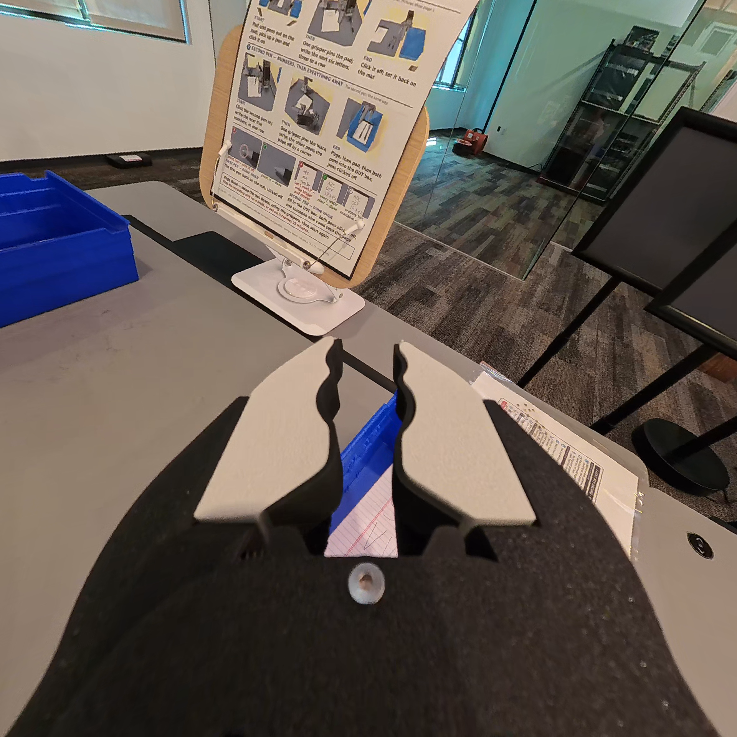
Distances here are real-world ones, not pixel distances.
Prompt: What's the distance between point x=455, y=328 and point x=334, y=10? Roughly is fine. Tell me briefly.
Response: Point x=455, y=328 and point x=334, y=10 are 1.65 m apart.

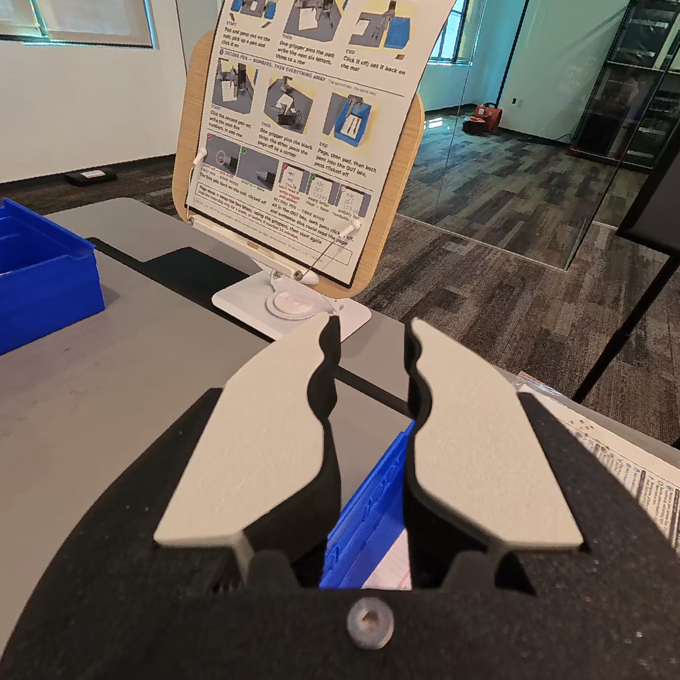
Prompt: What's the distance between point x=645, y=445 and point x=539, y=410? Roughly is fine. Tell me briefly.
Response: Point x=645, y=445 and point x=539, y=410 are 0.55 m apart.

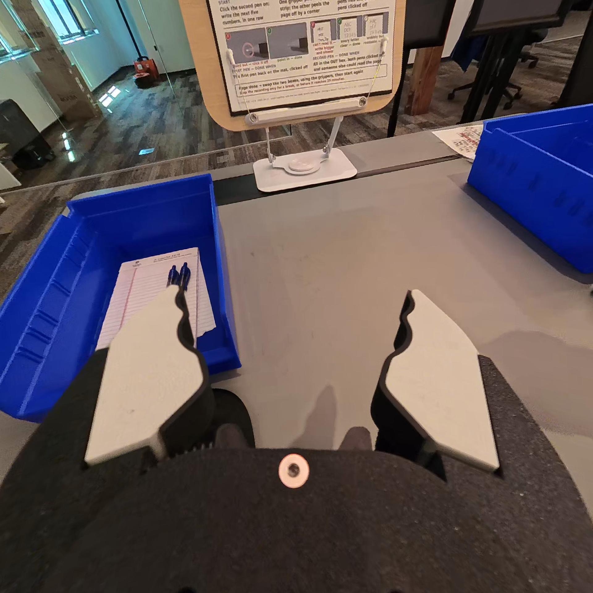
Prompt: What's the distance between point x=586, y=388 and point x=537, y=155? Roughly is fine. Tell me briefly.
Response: Point x=586, y=388 and point x=537, y=155 are 0.31 m apart.

